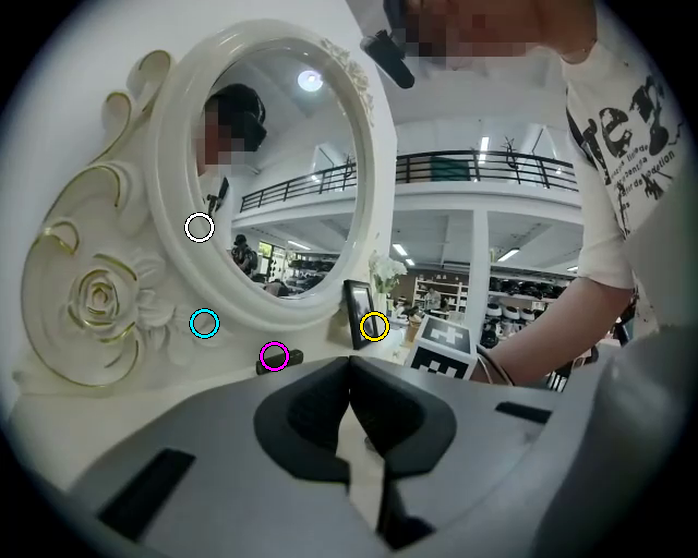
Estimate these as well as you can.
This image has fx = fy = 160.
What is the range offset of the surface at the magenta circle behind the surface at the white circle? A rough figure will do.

9cm

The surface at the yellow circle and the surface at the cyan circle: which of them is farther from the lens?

the surface at the yellow circle

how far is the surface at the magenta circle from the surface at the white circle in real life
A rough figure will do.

19cm

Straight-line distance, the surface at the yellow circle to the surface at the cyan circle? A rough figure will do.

39cm

